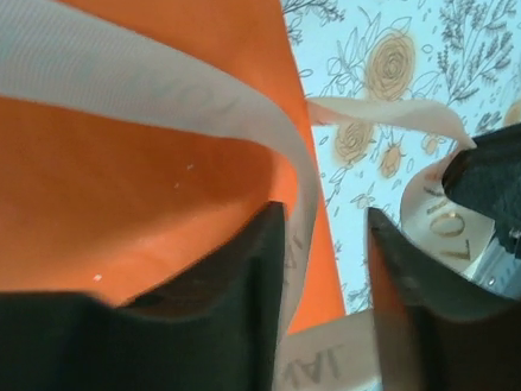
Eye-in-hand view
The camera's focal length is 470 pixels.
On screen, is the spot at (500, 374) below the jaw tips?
Yes
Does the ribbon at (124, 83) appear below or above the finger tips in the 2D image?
Above
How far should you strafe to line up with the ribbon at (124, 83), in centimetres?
Left: 5.8 cm
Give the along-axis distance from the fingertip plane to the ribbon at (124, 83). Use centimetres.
1.8 cm
